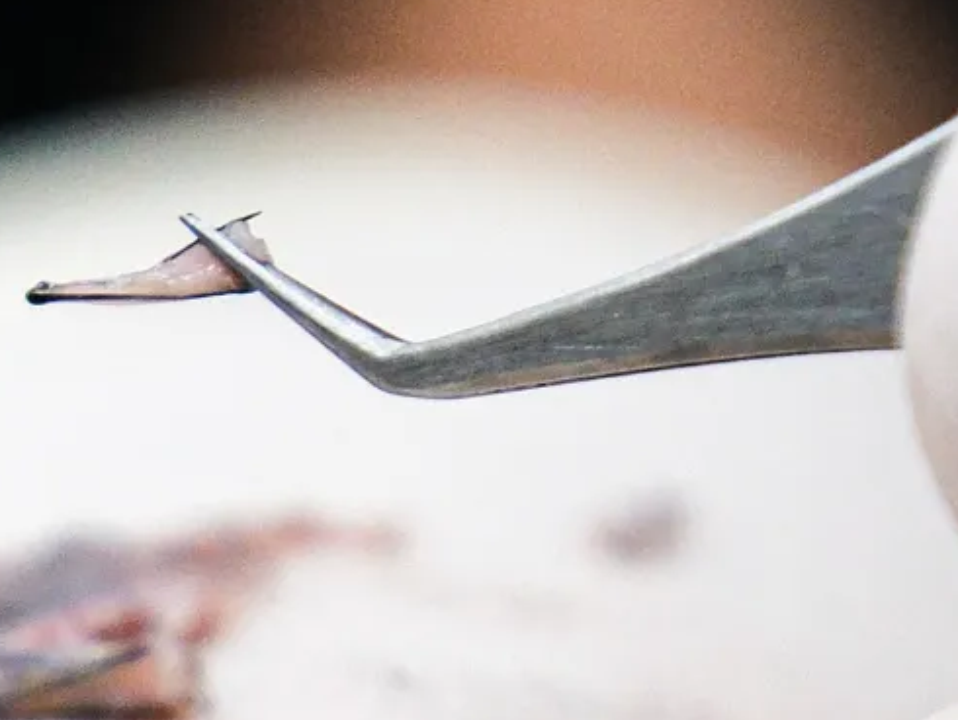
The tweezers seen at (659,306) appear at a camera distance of 10.0 centimeters.
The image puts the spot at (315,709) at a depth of 12.9 centimeters.
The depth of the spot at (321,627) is 13.5 centimeters.
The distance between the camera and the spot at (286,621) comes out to 13.6 centimeters.
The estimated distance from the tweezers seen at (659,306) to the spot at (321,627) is 4.1 centimeters.
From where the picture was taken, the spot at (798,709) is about 13.3 centimeters away.
